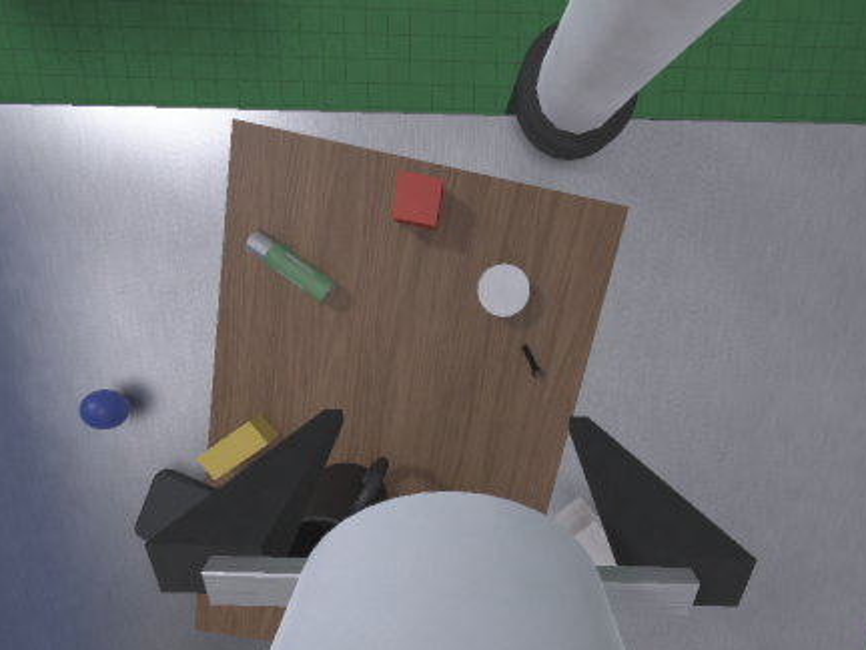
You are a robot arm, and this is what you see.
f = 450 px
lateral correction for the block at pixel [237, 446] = Left
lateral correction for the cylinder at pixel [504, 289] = Right
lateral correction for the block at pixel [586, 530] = Right
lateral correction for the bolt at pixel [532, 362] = Right
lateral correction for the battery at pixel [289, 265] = Left
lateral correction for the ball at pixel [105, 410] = Left
